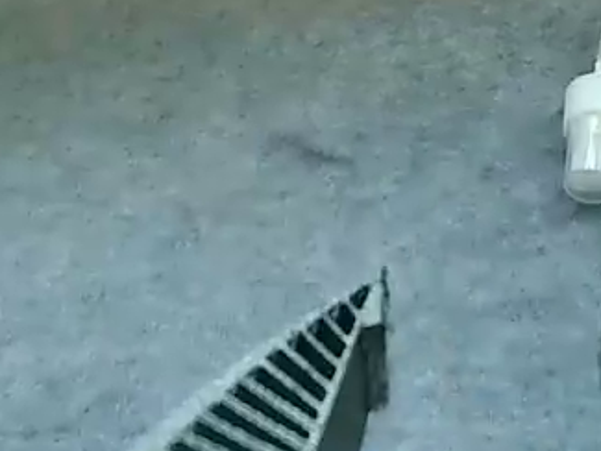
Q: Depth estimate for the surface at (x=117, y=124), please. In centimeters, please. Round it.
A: 35 centimetres
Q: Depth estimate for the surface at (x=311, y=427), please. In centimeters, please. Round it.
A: 10 centimetres
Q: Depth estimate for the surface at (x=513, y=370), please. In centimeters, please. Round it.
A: 23 centimetres
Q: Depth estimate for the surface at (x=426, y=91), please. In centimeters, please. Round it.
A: 31 centimetres
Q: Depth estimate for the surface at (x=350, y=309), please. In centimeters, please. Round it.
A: 12 centimetres
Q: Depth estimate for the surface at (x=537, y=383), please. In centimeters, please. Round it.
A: 22 centimetres
